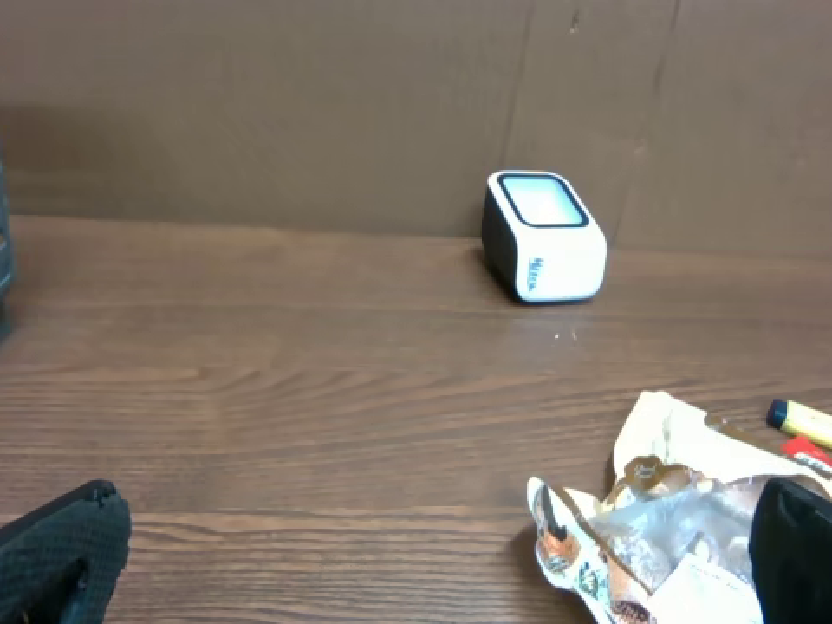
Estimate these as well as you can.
teleop check: sideways distance from claw to the white barcode scanner?
[A] 9.7 centimetres to the right [B] 9.7 centimetres to the left
Answer: A
How far forward, along the gripper's axis, is the white barcode scanner from the tips of the jaws?
[A] 39.4 centimetres [B] 58.7 centimetres [C] 87.4 centimetres
Answer: A
